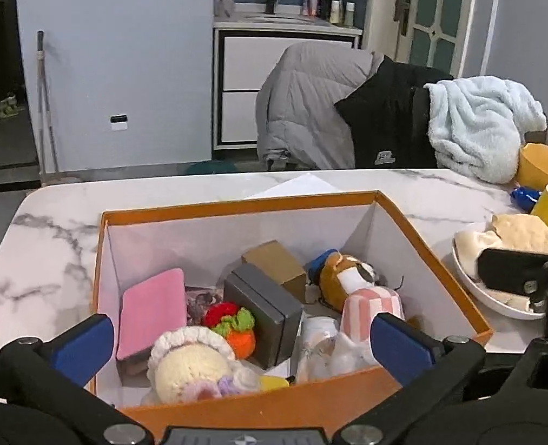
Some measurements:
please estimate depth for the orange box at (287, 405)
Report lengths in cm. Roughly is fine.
It's 24 cm away.
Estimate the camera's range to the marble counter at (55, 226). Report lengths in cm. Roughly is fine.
52 cm.
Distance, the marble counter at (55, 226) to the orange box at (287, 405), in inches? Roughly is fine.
Close to 17 in.
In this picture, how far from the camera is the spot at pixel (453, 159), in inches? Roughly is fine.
About 31 in from the camera.
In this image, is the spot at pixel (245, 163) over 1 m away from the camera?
Yep.
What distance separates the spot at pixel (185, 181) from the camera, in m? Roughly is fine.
Around 0.64 m.
